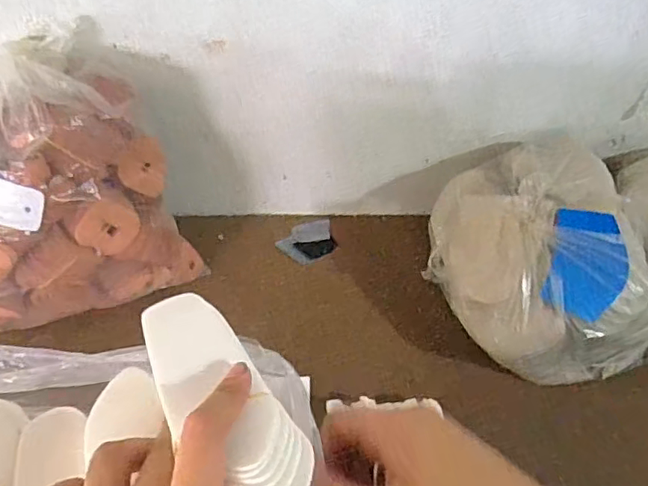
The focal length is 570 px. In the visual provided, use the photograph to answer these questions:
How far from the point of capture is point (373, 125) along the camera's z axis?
847 mm

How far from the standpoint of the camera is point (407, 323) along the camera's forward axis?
914 millimetres

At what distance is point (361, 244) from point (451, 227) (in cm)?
18.2

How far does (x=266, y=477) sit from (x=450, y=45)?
0.646 meters

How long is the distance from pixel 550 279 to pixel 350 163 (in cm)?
34.3

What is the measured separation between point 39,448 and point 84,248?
378 millimetres

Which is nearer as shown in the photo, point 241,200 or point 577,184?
point 577,184

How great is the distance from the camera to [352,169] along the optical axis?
2.950 ft

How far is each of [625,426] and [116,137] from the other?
767 millimetres

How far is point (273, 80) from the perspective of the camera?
77.2cm

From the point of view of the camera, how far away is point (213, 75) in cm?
74.7

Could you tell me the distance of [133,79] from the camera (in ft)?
2.355

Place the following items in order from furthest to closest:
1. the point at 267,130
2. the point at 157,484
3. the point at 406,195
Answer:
the point at 406,195, the point at 267,130, the point at 157,484

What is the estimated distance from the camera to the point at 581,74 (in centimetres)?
80.6

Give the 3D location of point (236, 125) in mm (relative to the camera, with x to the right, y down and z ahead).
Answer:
(-125, -168, 814)

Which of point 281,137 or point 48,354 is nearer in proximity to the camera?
point 48,354

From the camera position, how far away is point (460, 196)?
815 mm

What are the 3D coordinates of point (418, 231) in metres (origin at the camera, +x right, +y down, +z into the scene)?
(0.153, -0.019, 0.928)

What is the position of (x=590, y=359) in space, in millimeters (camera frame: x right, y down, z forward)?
(366, 160, 798)

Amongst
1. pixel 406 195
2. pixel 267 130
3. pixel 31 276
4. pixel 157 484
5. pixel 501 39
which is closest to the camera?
pixel 157 484

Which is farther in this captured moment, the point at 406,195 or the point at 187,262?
the point at 406,195

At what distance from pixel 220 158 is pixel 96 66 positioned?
220mm

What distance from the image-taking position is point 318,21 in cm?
70.5
